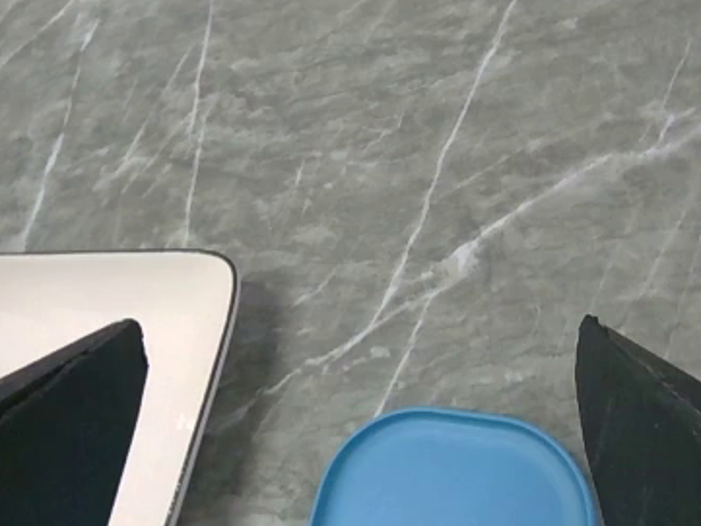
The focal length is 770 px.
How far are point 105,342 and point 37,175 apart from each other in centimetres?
38.0

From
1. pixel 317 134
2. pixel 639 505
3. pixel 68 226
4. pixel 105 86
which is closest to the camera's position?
pixel 639 505

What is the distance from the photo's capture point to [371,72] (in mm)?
417

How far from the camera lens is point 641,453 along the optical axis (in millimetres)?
108

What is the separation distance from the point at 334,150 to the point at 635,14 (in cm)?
16.6

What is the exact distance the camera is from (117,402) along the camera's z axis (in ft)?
0.449

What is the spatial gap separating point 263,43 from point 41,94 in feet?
0.550

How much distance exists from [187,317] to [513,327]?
14.3 cm

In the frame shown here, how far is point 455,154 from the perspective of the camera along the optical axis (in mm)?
366

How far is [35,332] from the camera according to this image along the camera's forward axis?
38.4 cm

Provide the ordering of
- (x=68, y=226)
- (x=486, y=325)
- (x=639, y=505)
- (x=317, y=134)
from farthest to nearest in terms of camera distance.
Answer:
(x=68, y=226) > (x=317, y=134) > (x=486, y=325) > (x=639, y=505)

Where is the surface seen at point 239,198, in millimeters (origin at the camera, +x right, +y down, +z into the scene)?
(-58, -34, 402)

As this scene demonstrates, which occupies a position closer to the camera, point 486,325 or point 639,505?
point 639,505

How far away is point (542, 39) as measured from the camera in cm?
38.5

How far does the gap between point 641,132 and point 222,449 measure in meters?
0.230

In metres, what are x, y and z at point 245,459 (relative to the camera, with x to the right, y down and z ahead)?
(-0.043, 0.082, 0.322)

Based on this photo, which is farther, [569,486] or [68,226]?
[68,226]

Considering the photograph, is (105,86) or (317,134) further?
(105,86)

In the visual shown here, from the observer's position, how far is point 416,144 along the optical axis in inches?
14.90

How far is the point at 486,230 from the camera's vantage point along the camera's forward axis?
1.107 ft

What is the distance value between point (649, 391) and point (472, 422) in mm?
185

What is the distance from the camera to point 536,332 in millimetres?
303

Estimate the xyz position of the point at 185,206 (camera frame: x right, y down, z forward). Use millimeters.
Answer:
(-89, -30, 414)
